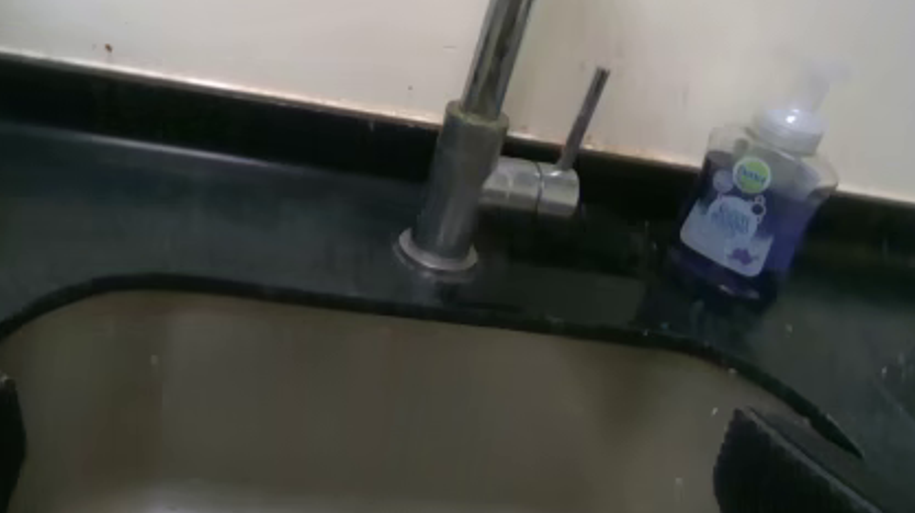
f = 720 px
[request] If y grows downward from the top of the photo, does the faucet at x=516, y=38 have a smaller y than the soap bottle at x=751, y=204?
A: yes
B: no
[reply] A
[request] Suppose a haze effect is added that grows stronger toward the top of the picture; which of the soap bottle at x=751, y=204 or the faucet at x=516, y=38 looks hazier?
A: the soap bottle
B: the faucet
[reply] B
[request] Suppose the robot picks up the faucet at x=516, y=38, then the soap bottle at x=751, y=204. Which way does its hand move between the picks, left or right?
A: left
B: right
[reply] B
[request] To keep clear of the soap bottle at x=751, y=204, which way should the gripper head, left or right, from the camera's view?
A: right
B: left
[reply] B
